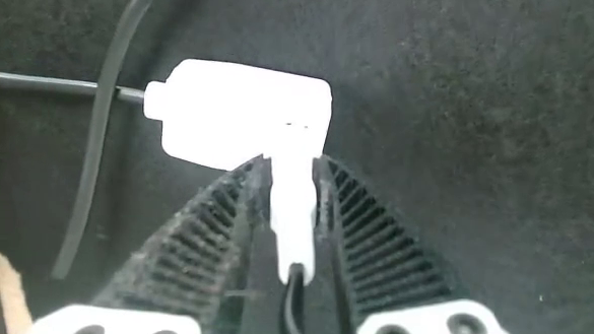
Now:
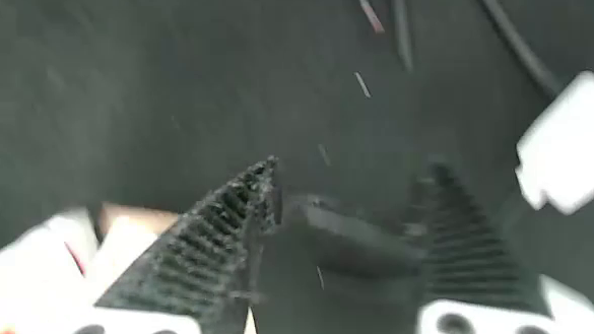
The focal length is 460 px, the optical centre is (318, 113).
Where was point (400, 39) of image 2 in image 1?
out of view
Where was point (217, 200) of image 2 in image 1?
on the gripper
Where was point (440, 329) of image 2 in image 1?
on the gripper
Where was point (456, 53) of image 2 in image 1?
out of view
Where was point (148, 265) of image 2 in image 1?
on the gripper
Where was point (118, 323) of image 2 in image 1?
on the gripper
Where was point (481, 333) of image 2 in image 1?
on the gripper
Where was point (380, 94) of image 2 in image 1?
out of view
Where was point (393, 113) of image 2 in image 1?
out of view
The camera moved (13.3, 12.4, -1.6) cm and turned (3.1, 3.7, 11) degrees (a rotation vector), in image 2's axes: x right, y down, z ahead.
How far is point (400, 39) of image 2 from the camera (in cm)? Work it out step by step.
In image 1: out of view, so can't triangulate
Depth by eye ≈ 20.9 cm
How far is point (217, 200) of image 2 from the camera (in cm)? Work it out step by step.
In image 1: it moves with the camera, so can't triangulate
Depth by eye ≈ 11.1 cm
